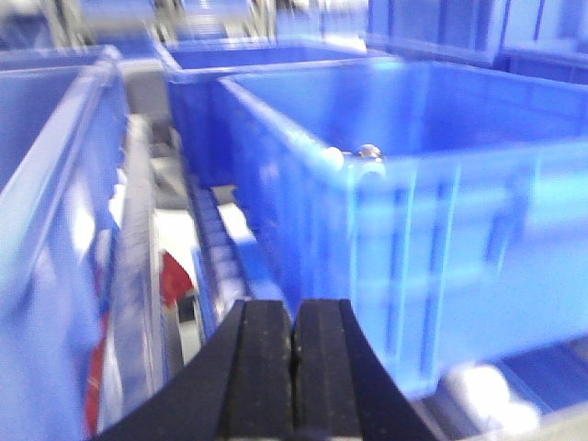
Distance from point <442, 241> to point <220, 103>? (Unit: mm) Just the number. 418
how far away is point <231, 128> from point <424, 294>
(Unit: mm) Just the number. 375
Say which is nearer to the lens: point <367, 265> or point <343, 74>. point <367, 265>
